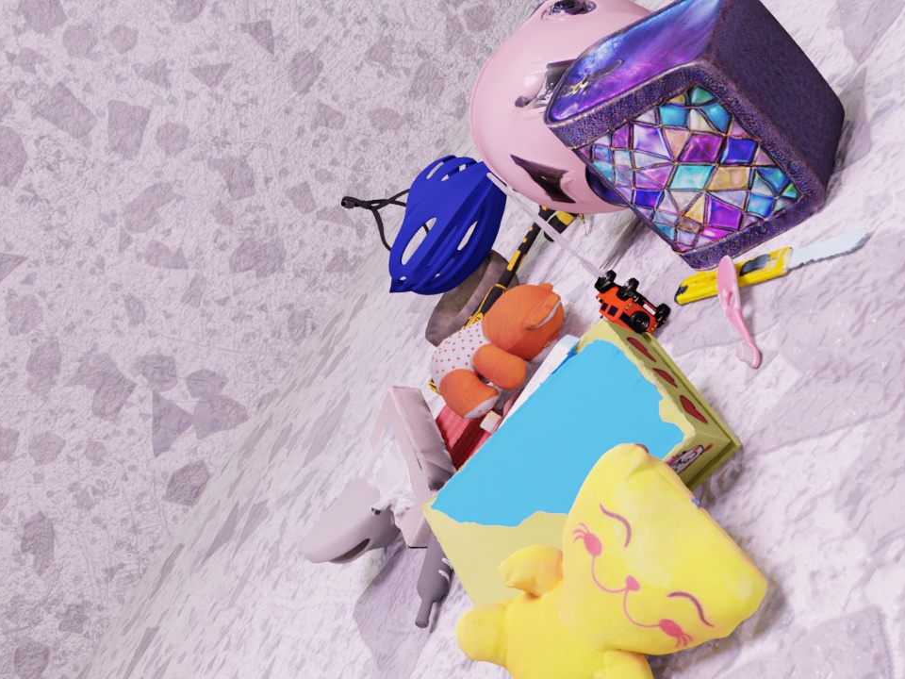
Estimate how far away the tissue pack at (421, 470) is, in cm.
97.7
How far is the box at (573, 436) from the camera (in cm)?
64.8
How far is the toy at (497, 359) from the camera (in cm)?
98.5
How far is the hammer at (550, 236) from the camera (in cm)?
113.3
